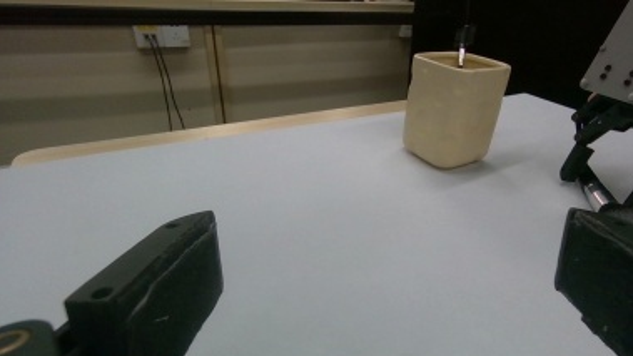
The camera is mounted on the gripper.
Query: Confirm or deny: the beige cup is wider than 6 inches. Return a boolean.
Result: false
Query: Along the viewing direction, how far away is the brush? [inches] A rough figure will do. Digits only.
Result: 14
